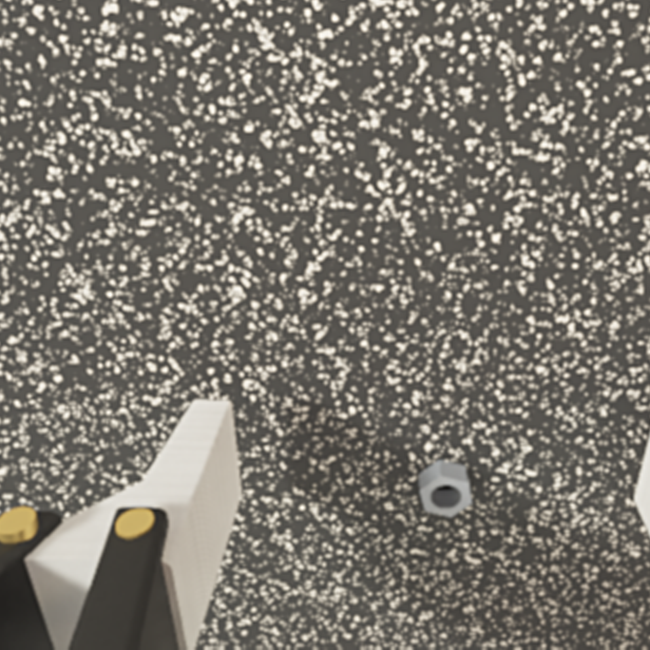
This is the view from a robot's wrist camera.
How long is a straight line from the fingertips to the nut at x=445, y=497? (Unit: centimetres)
approximately 2.2cm

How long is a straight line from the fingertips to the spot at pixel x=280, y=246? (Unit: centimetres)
approximately 4.7cm

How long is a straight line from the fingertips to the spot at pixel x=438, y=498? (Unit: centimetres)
approximately 2.1cm

